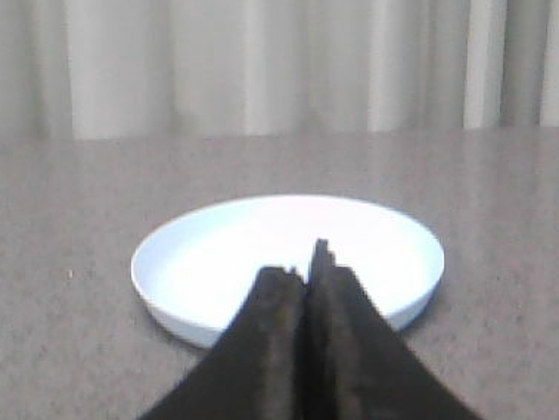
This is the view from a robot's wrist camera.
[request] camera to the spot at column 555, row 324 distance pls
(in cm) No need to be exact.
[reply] Roughly 39 centimetres from the viewpoint.
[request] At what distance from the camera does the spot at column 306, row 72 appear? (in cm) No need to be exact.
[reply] Maybe 75 centimetres.
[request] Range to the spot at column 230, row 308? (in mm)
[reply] I'd estimate 414 millimetres.
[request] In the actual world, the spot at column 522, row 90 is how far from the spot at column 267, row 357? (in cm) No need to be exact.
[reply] I'd say 75 centimetres.
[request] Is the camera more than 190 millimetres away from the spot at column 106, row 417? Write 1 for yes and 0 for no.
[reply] 1
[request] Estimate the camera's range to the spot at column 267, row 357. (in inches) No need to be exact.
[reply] It's roughly 3 inches from the lens.
